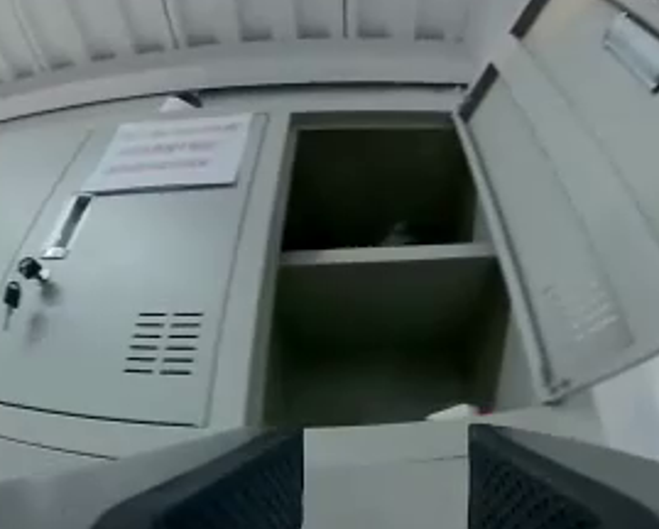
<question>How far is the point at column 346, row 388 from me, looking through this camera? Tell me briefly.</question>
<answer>I'd say 56 centimetres.</answer>
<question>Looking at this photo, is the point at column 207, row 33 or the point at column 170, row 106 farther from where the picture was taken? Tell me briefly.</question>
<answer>The point at column 207, row 33, by depth.</answer>
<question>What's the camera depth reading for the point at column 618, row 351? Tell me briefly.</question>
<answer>Looks like 21 centimetres.</answer>
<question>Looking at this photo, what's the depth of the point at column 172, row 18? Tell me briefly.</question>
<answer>The point at column 172, row 18 sits about 130 centimetres away.</answer>
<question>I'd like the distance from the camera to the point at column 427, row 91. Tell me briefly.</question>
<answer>Around 134 centimetres.</answer>
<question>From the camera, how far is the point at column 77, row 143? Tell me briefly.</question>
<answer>I'd say 52 centimetres.</answer>
